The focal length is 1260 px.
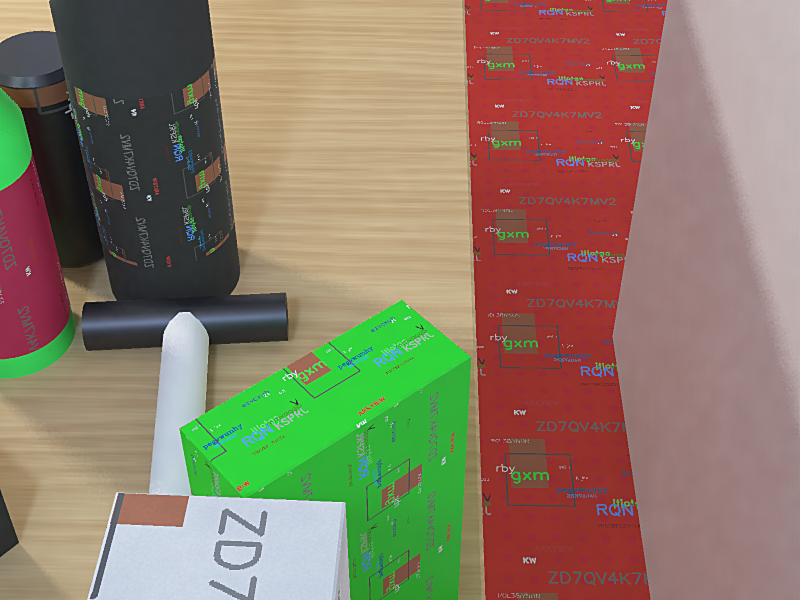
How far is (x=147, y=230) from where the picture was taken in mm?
671

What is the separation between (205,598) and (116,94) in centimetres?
34.6

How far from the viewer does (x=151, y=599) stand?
0.327m

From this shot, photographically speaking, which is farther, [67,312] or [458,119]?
[458,119]

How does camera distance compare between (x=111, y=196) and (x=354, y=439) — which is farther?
(x=111, y=196)

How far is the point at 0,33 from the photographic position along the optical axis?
0.936 m

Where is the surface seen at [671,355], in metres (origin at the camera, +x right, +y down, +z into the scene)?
(0.271, 0.055, 1.259)

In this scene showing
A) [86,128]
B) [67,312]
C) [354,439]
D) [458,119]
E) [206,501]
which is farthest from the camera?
[458,119]

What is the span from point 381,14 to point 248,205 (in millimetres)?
241

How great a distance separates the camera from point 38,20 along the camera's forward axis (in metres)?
0.949

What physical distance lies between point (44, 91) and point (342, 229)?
200mm

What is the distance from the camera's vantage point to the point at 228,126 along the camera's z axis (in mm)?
852

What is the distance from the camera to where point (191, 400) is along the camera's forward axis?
2.105 ft

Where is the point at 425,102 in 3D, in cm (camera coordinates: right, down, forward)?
(1.8, -13.6, 87.2)

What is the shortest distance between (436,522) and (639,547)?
93.7 centimetres

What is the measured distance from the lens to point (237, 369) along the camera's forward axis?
68.9cm

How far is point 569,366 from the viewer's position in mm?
1602

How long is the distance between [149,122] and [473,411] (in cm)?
22.3

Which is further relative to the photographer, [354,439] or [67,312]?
[67,312]

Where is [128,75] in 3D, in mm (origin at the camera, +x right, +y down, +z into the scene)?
(-130, -107, 604)

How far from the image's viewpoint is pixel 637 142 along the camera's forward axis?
1.944 m

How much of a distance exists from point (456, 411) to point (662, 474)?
866 millimetres

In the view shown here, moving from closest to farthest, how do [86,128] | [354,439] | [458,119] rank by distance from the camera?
[354,439], [86,128], [458,119]
